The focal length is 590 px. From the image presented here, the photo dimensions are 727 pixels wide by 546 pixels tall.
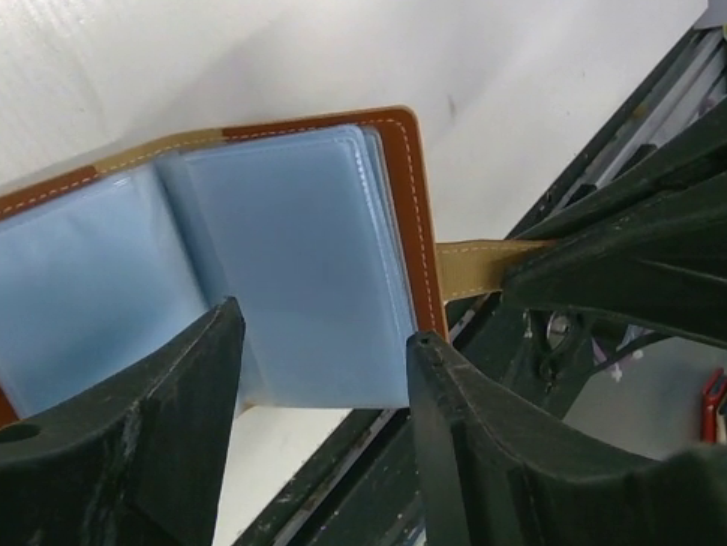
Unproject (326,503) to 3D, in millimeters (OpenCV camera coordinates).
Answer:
(-17, 106, 269)

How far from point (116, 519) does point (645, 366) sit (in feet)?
1.793

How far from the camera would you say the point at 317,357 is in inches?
7.18

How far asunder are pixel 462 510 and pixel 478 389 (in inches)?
0.95

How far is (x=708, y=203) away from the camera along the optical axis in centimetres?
14.2

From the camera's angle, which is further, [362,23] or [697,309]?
[362,23]

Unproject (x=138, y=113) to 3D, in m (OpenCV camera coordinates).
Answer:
(-0.069, -0.049, 0.177)

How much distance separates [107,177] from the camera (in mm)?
167

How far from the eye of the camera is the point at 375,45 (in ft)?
0.799

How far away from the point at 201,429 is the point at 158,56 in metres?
0.124

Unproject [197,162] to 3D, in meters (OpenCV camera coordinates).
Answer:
(-0.048, -0.032, 0.169)

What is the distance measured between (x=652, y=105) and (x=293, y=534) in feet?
1.377

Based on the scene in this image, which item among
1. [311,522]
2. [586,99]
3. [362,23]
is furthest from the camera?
[586,99]

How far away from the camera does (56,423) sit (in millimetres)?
83

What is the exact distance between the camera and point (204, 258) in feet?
0.602

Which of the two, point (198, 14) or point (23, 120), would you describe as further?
point (198, 14)

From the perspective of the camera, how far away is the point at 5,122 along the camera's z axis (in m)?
0.152

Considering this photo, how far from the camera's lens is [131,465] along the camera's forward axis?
0.243 ft

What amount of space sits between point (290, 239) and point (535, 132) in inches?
8.91

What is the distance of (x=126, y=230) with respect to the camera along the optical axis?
0.170 meters

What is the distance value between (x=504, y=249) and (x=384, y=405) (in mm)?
60

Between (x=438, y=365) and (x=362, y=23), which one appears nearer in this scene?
(x=438, y=365)

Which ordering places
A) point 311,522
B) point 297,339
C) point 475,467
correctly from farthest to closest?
point 311,522 → point 297,339 → point 475,467
